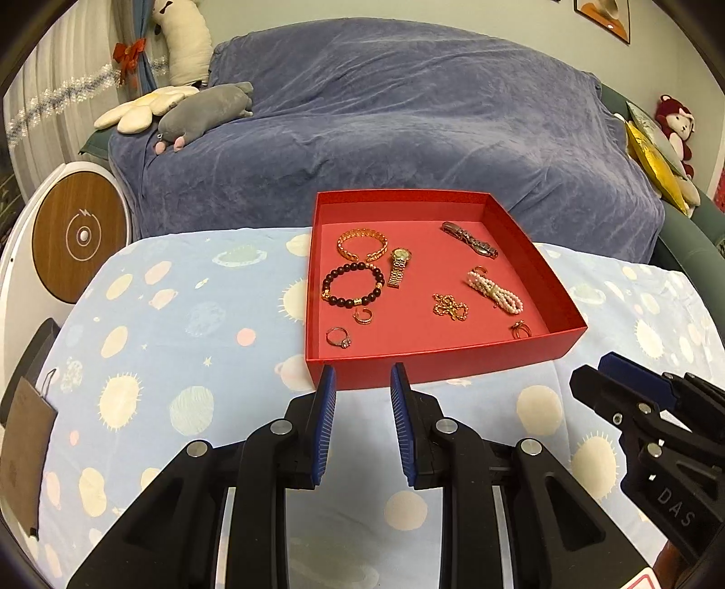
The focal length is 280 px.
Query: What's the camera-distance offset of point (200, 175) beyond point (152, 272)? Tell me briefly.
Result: In this image, point (200, 175) is behind point (152, 272) by roughly 41.0 cm.
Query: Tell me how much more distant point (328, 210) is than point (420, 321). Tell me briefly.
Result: Point (328, 210) is farther from the camera than point (420, 321) by 9.0 cm.
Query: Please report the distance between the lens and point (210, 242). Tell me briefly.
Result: Along the camera's viewing axis, point (210, 242) is 35.1 cm out.
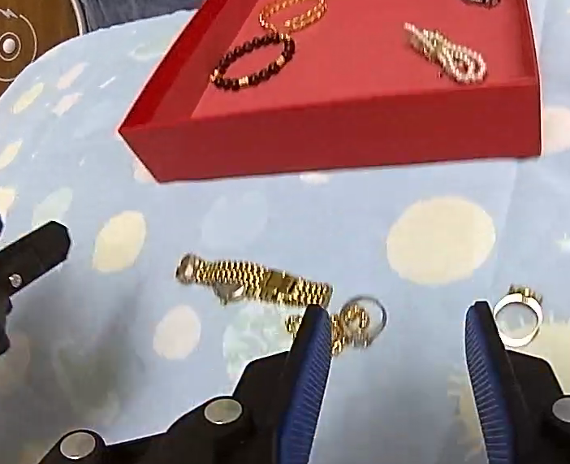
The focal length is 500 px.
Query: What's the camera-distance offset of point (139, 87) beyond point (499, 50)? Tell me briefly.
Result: In this image, point (139, 87) is behind point (499, 50) by roughly 15.0 cm.
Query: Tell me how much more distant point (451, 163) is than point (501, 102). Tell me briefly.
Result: Point (451, 163) is farther from the camera than point (501, 102) by 4.2 cm.
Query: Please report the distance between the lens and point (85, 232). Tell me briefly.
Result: Along the camera's viewing axis, point (85, 232) is 33.3 cm out.
